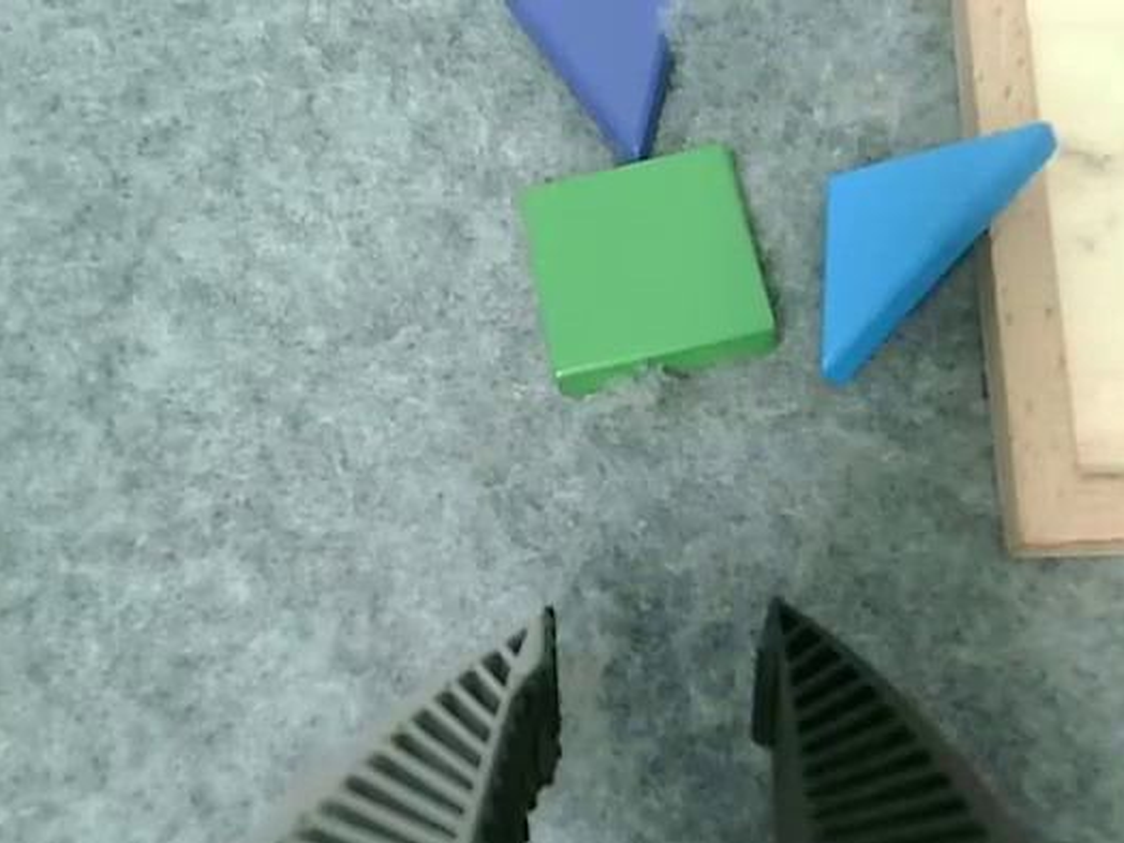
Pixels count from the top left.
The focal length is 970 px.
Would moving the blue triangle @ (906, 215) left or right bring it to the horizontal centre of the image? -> Left
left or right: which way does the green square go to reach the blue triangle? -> Right
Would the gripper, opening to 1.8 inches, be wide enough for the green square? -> Yes
